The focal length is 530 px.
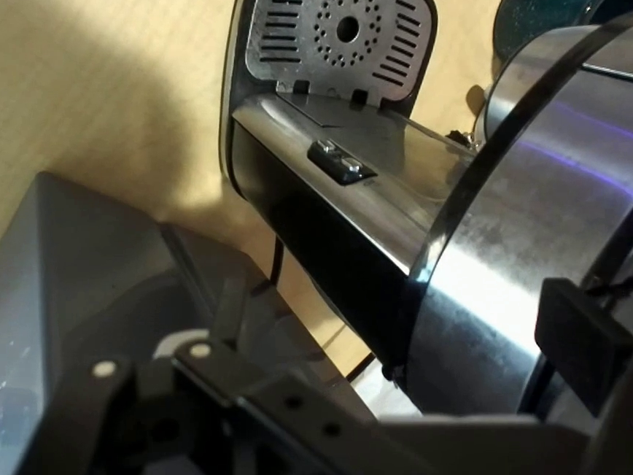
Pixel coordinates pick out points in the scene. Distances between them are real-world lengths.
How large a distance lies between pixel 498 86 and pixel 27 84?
0.947 ft

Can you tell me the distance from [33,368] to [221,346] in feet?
0.393

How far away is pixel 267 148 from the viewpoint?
0.341 metres

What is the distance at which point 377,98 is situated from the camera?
449 mm

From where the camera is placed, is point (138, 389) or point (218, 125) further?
point (218, 125)

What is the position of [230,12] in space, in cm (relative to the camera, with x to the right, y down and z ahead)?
(-6.1, -16.0, 37.8)

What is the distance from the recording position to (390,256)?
23.2 cm

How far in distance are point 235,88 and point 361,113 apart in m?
0.096

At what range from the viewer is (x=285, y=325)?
14.62 inches

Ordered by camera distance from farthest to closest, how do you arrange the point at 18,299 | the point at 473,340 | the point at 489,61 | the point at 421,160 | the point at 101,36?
the point at 489,61, the point at 101,36, the point at 421,160, the point at 18,299, the point at 473,340

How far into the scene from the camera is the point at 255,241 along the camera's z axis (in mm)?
479

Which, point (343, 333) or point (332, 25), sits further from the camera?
point (343, 333)

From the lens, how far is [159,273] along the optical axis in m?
0.323

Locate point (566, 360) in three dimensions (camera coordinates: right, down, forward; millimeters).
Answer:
(66, 33, 146)

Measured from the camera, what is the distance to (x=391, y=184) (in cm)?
26.5

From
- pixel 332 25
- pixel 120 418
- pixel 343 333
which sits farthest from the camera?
pixel 343 333

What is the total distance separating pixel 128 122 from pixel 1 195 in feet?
0.334

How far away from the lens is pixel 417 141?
0.360 meters

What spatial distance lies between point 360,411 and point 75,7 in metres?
0.306

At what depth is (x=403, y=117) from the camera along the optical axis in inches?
18.46

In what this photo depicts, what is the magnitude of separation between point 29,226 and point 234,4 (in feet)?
0.674

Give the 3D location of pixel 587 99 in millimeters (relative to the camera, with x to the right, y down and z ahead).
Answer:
(91, -47, 186)
